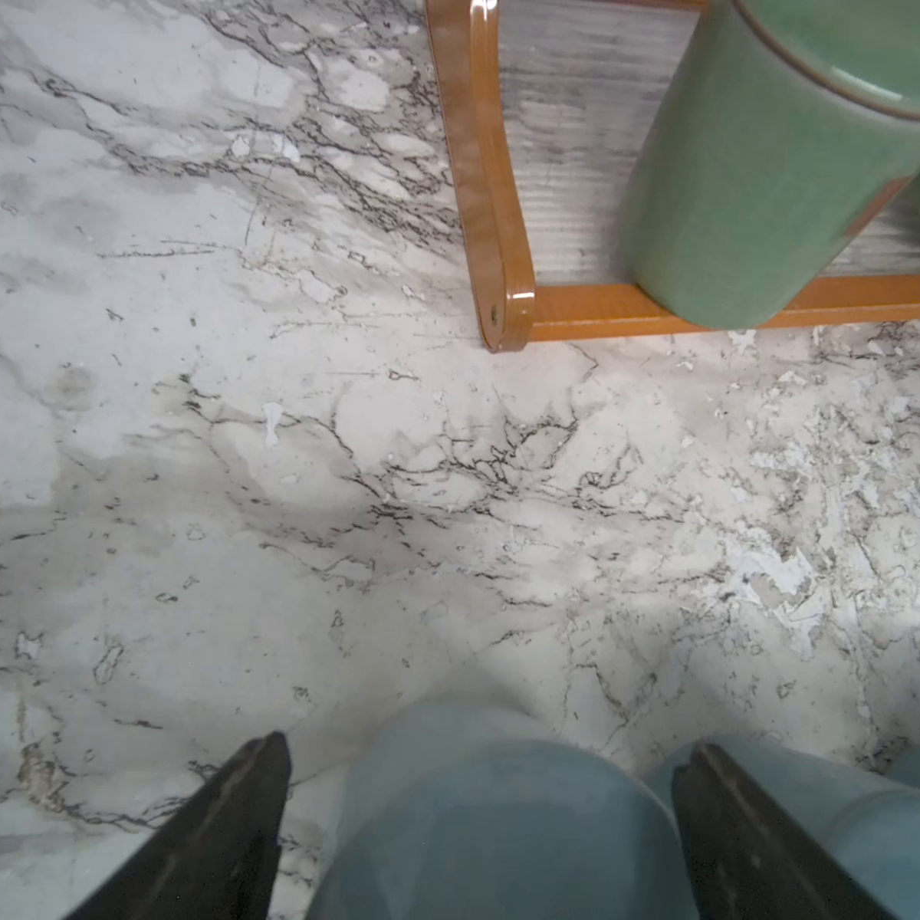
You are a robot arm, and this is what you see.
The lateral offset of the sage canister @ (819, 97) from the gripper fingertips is 8cm right.
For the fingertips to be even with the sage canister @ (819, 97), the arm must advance 9cm.
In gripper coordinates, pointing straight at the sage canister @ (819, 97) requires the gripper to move up.
